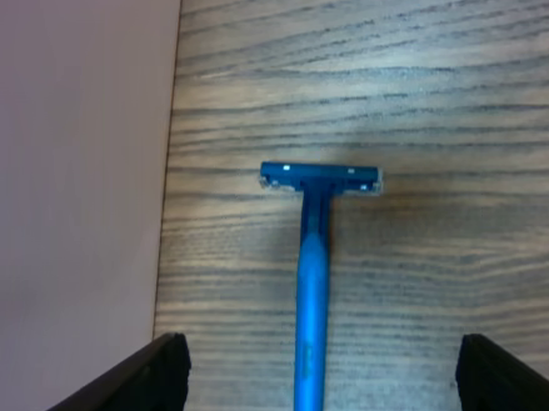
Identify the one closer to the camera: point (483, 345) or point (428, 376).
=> point (483, 345)
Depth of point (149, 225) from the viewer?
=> 15.5cm
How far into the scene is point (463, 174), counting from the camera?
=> 13.7cm
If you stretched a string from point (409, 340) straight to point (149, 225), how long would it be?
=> 10.6cm
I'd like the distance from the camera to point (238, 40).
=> 15.0cm
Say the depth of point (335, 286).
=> 15.2cm
